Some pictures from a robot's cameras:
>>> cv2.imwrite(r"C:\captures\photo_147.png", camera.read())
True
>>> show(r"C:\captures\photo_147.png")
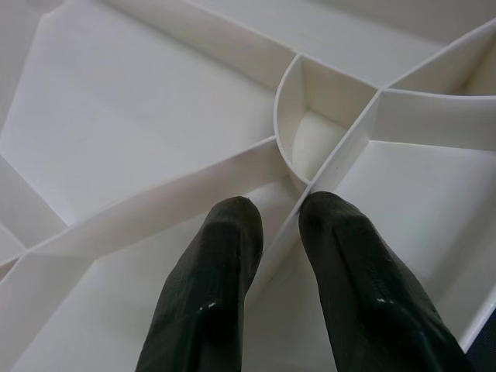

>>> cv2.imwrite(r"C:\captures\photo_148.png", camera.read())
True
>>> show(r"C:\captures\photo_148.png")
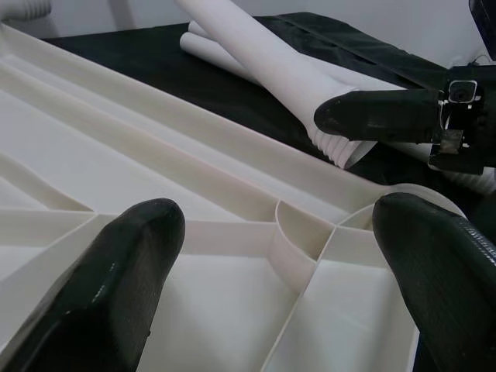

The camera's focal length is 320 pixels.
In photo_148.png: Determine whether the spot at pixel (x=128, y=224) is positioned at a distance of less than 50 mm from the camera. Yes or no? no
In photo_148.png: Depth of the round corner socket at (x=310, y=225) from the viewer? Maybe 175 mm.
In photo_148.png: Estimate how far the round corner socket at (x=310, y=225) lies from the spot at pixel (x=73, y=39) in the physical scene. Around 365 mm, point to point.
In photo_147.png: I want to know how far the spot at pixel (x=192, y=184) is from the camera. It's about 126 mm away.
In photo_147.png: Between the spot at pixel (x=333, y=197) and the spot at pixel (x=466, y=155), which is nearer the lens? I'd say the spot at pixel (x=333, y=197).
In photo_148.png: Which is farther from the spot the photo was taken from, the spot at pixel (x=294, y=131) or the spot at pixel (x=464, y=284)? It would be the spot at pixel (x=294, y=131).
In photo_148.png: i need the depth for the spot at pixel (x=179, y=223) Roughly 98 mm.
